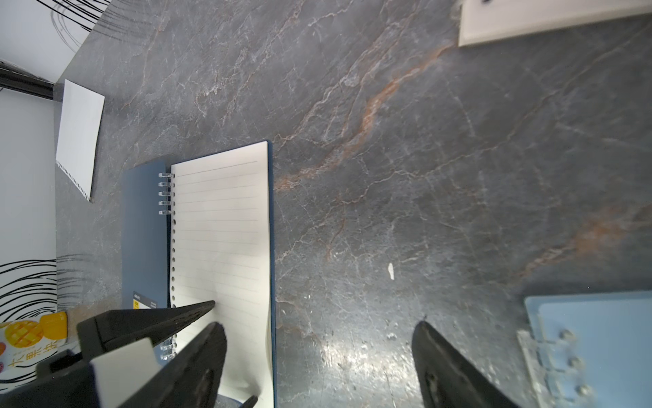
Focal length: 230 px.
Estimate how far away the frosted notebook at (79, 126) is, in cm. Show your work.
Real span: about 17.6 cm
Endpoints: (71, 180), (85, 88)
Span in the image = sqrt((85 - 71)^2 + (180 - 88)^2) = 93 px
Depth = focal length * real span / span in the image = 230 * 17.6 / 93 = 43.5 cm
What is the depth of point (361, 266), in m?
0.143
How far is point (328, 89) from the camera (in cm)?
15.5
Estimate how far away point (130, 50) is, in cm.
32.2
